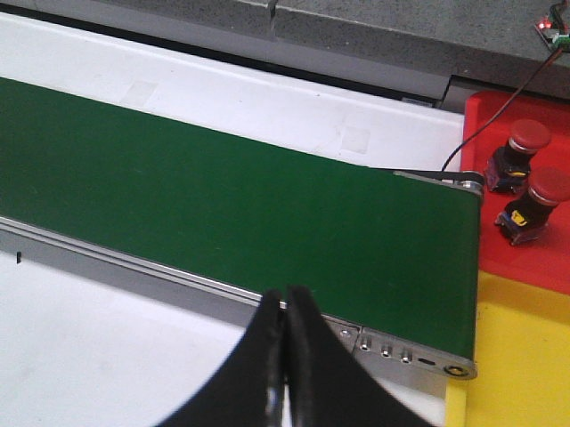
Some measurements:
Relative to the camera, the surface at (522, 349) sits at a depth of 0.368 m.
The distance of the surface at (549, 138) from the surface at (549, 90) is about 0.099 m.
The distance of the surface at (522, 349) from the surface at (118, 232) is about 0.343 m.
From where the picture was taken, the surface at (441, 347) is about 0.297 m away.
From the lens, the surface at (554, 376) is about 0.354 m away.
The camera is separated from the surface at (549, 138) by 0.418 m.
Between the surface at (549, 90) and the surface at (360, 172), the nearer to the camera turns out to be the surface at (360, 172).
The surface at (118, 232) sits 0.345 m from the camera.
